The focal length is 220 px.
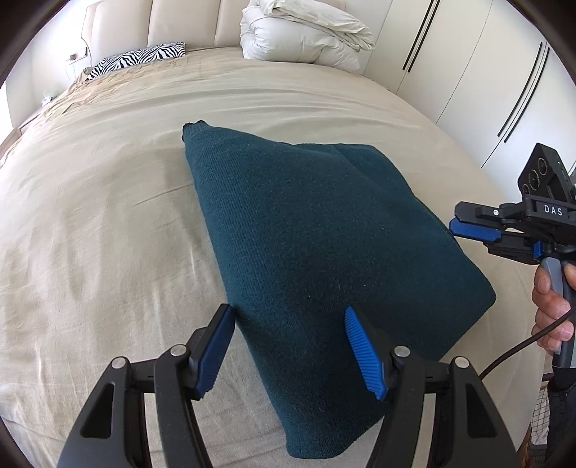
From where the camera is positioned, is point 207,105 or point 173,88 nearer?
point 207,105

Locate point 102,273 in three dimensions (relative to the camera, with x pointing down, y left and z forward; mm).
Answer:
(20, 152, 133)

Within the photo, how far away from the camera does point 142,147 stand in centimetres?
22.1

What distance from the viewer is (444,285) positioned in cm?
15.1

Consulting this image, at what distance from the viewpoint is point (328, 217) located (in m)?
0.151

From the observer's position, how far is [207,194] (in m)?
0.158

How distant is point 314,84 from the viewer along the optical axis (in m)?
0.516

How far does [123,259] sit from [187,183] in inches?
3.97

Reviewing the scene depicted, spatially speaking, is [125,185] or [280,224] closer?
[280,224]

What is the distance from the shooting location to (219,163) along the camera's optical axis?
16.6cm

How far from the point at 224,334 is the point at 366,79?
1.284 metres

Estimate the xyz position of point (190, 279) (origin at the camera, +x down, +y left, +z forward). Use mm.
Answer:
(23, 72, 152)

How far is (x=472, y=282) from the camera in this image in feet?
0.519

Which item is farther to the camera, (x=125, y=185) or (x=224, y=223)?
(x=125, y=185)

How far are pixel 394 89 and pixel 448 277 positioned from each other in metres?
2.001

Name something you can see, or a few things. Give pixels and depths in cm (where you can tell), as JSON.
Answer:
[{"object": "zebra-print pillow", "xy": [143, 58]}, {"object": "white duvet", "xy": [306, 32]}, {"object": "beige bed sheet", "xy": [107, 215], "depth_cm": 16.0}, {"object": "dark teal knitted garment", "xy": [317, 234], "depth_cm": 14.1}]

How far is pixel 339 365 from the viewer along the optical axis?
0.337 feet

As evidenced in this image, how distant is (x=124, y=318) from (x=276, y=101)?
1.431ft
